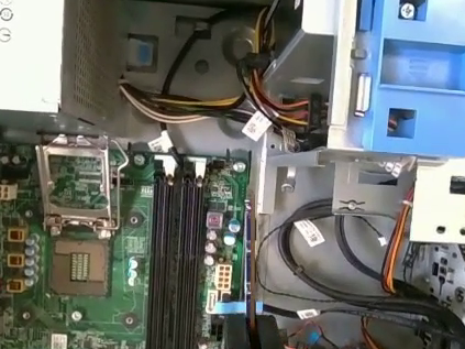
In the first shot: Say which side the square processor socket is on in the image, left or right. left
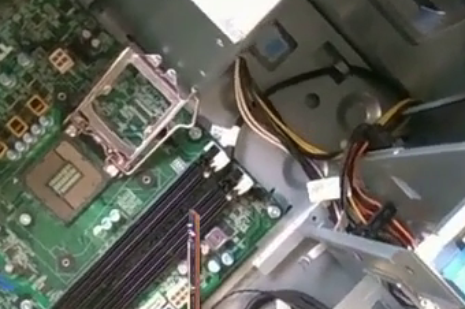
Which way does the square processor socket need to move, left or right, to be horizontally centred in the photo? right
